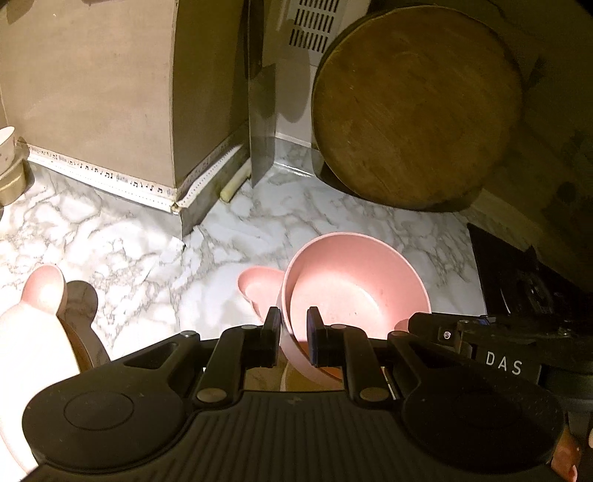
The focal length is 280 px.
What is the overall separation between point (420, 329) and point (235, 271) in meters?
0.240

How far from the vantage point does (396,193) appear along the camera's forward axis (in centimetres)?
48.2

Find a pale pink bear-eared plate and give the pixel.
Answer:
[36, 319]

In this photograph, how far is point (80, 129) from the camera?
0.273 meters

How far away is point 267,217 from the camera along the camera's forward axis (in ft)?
1.382

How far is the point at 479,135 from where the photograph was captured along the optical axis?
0.365 metres

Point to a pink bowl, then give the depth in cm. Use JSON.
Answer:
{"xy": [355, 282], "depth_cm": 22.7}

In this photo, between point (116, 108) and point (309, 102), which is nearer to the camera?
point (116, 108)

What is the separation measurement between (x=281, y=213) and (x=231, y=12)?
11.92 inches

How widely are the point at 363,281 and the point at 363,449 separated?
0.188 meters

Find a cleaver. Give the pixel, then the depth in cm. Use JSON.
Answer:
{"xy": [261, 119], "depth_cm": 40.3}

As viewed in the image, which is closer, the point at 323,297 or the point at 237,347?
the point at 237,347

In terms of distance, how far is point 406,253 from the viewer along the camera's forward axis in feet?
1.441

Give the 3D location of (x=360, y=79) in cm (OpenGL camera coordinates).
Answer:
(9.1, 22.8, -32.1)

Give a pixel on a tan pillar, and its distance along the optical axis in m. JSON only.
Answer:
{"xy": [111, 93], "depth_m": 0.226}

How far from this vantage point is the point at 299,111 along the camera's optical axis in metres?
0.444

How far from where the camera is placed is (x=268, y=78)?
374 mm

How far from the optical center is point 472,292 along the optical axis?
0.417m

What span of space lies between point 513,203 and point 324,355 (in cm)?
74.4

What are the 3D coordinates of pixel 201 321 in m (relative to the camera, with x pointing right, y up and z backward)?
(-0.104, -0.084, -0.294)

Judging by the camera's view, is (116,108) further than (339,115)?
No

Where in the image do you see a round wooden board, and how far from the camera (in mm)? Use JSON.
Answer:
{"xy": [415, 108], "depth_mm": 347}
